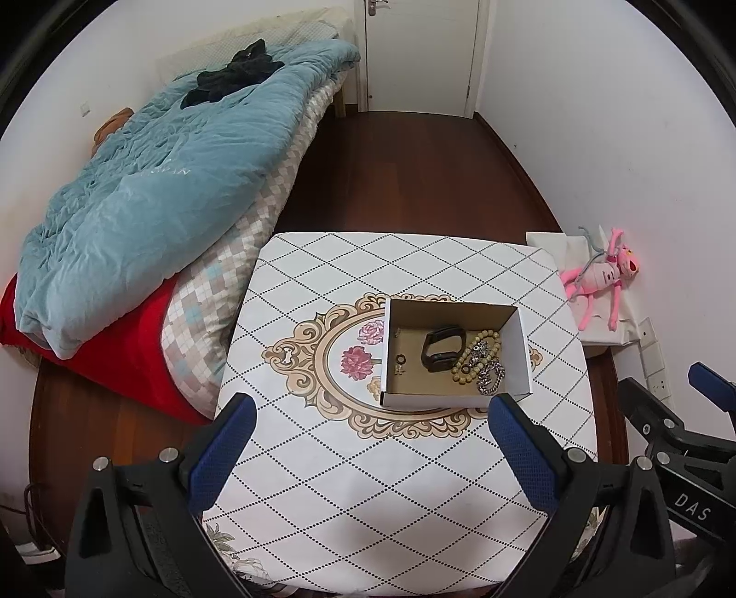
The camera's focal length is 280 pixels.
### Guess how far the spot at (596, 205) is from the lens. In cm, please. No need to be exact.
Maybe 76 cm.

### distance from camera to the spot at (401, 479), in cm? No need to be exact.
The camera is 30 cm from the spot at (401, 479).

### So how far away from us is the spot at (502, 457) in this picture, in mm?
The depth is 307 mm.

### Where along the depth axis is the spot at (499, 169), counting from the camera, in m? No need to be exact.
Close to 1.41 m.

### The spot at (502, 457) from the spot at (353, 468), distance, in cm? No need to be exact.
It comes to 19 cm.

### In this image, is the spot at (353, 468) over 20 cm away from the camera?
yes

